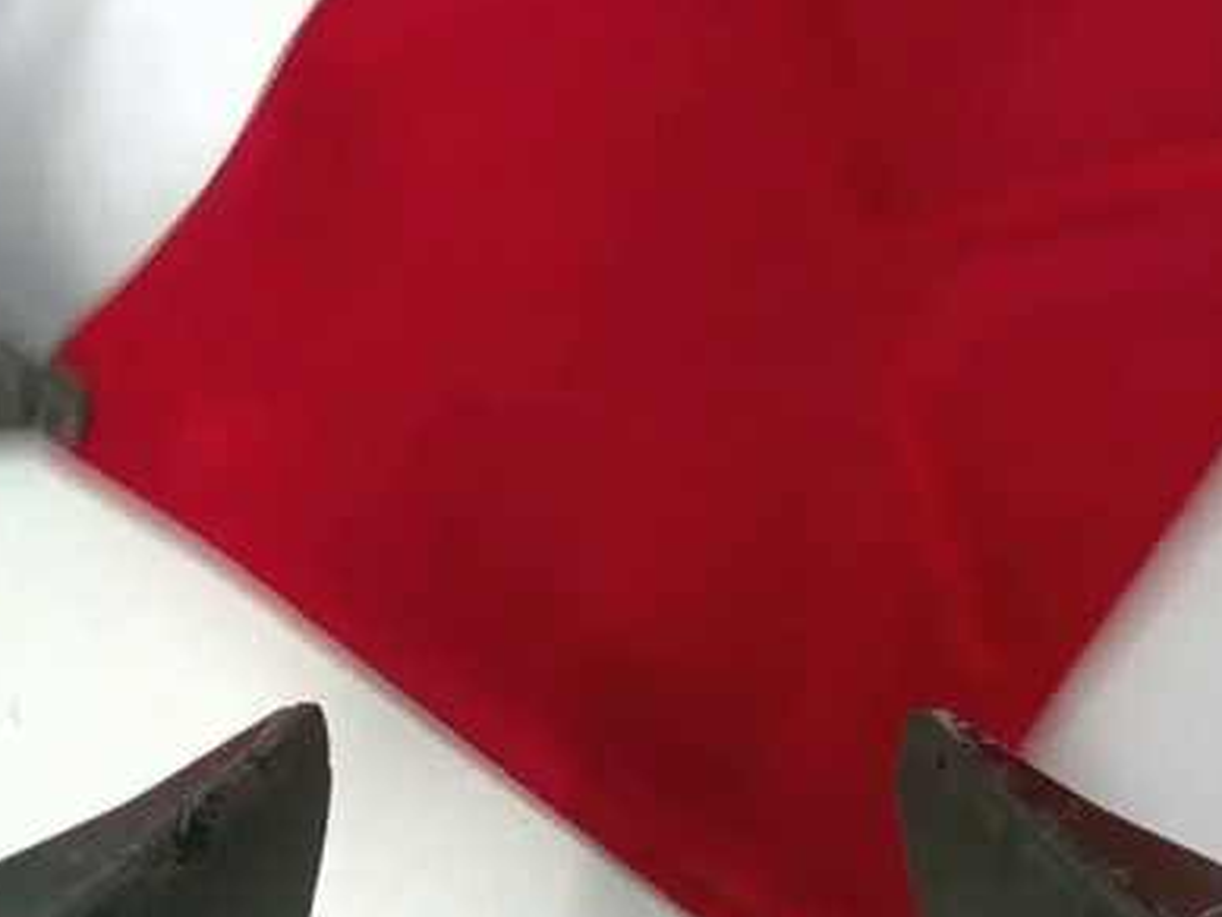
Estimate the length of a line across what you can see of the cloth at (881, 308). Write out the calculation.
Real size ≈ 21.3 cm
Opposite edges: (322, 1), (1197, 481)
Size in the image = √((1197 − 322)² + (481 − 1)²) = 998 px
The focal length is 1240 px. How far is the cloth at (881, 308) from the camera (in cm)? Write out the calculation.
Depth = focal length × real size ÷ size in the image = 1240 × 21.3 ÷ 998 = 26.5 cm
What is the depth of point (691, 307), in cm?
24.8
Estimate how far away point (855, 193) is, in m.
0.241
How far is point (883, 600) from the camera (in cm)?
23.5
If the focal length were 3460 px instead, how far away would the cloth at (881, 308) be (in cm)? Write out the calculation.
Depth = focal length × real size ÷ size in the image = 3460 × 21.3 ÷ 998 = 73.8 cm
